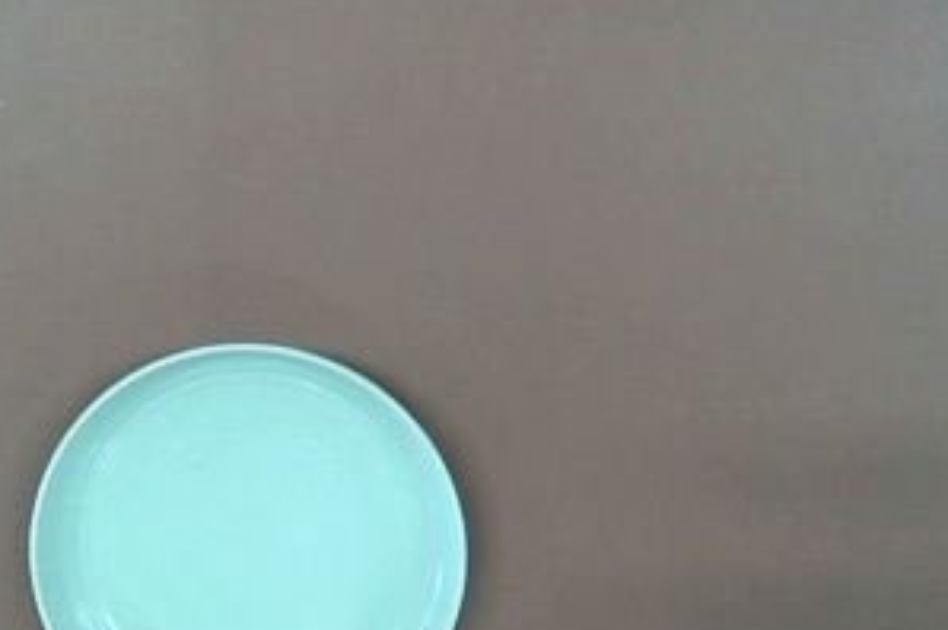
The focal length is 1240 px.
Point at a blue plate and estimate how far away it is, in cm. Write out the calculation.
Pixel: (246, 526)
Endpoints: (30, 553), (466, 553)
Span in the image = 466 - 30 = 436 px
Actual span ≈ 19.8 cm
Depth = focal length * actual span / span in the image = 1240 * 19.8 / 436 = 56.3 cm
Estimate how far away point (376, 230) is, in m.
0.563
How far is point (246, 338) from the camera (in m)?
0.571
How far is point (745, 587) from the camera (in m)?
0.580
